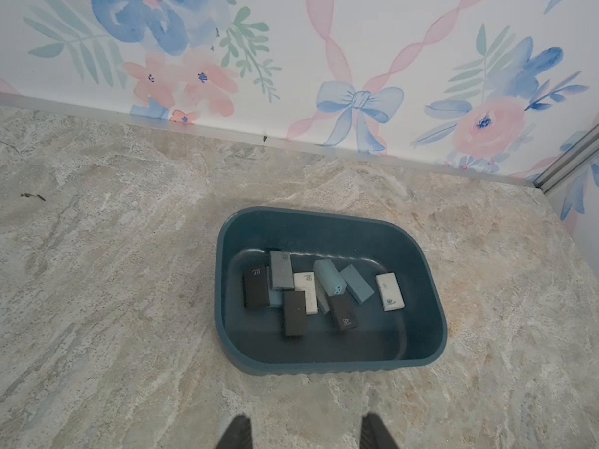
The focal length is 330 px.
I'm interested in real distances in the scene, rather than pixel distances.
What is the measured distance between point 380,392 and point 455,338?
0.138 meters

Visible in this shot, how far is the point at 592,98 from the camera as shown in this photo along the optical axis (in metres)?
0.590

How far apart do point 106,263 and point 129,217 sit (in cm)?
5.8

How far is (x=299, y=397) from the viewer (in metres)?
0.326

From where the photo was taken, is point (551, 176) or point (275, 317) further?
point (551, 176)

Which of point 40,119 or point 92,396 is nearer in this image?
point 92,396

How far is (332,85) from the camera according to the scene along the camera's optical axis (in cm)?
50.7

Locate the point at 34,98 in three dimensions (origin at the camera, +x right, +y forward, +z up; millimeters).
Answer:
(-351, 454, 156)

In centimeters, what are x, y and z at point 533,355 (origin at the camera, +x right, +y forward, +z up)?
(32.8, 44.4, -17.2)

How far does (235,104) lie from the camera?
506 mm

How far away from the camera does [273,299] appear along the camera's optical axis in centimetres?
36.3

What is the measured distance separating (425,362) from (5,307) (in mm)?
390

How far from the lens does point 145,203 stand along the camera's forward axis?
1.305 ft

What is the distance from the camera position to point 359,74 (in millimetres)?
499

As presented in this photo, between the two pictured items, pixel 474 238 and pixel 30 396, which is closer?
pixel 30 396

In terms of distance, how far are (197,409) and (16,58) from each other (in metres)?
0.446

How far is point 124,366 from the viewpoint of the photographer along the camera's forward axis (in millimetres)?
298
